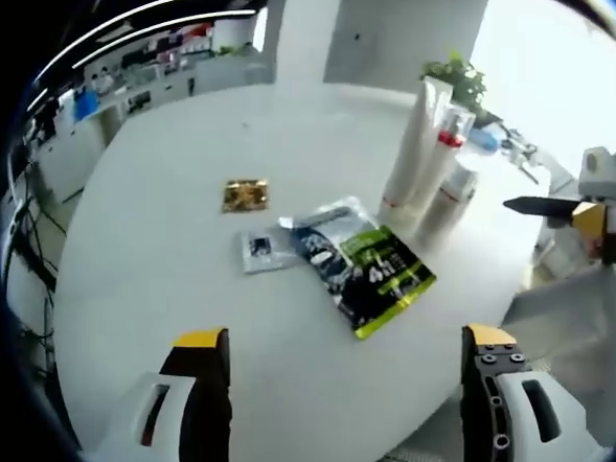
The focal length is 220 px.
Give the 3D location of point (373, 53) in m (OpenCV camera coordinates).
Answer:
(0.715, -2.197, 1.995)

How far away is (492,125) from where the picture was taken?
59.3 centimetres

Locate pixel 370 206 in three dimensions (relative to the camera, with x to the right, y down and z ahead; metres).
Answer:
(0.086, -0.034, 0.295)

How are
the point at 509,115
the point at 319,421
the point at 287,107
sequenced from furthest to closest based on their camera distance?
1. the point at 509,115
2. the point at 287,107
3. the point at 319,421

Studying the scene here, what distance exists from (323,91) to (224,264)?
883 millimetres

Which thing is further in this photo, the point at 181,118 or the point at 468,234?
the point at 181,118

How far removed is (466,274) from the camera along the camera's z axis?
223mm

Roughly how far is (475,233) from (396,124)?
1.488 ft

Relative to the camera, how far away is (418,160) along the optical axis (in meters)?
0.203

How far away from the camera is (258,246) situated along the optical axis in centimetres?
23.5

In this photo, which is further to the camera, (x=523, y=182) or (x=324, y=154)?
(x=523, y=182)

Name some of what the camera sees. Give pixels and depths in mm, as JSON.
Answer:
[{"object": "worktop", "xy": [169, 271], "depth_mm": 204}]

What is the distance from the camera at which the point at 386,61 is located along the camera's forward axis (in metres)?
1.963

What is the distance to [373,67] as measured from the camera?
2.091 m

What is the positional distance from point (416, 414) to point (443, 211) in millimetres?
204

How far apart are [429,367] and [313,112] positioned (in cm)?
63.2

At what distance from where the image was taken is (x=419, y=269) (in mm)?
222

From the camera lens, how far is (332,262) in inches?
8.79
